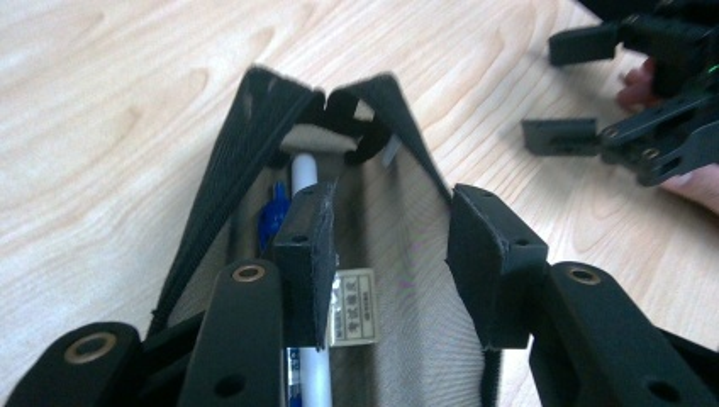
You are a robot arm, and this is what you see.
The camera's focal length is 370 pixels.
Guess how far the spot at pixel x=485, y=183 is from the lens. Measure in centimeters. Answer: 21.6 centimeters.
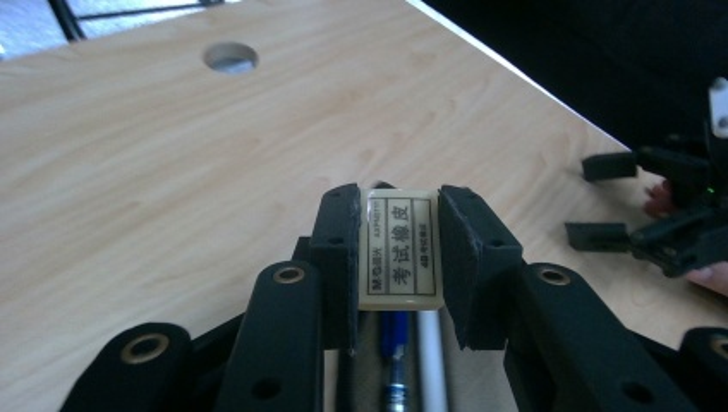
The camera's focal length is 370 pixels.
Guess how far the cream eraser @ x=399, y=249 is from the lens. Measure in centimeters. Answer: 10.6 centimeters.
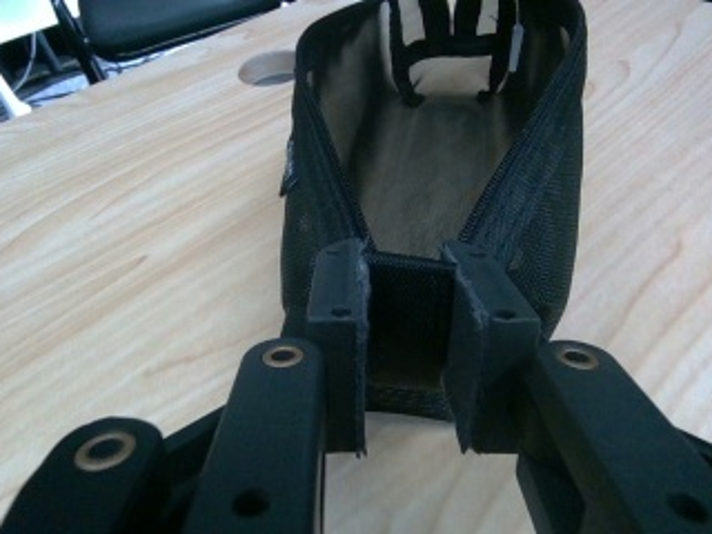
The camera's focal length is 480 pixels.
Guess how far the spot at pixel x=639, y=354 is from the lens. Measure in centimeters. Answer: 16.1 centimeters.
